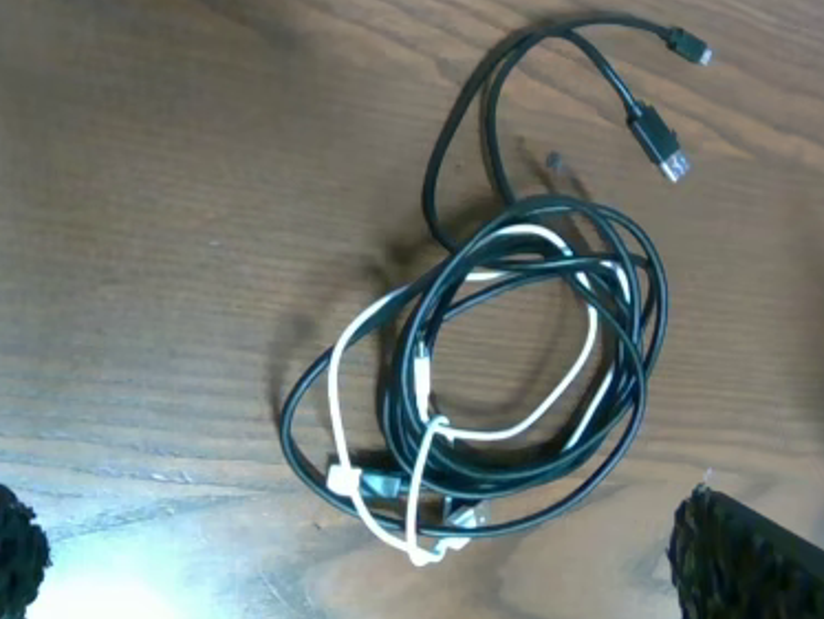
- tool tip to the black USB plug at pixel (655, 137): 329 mm
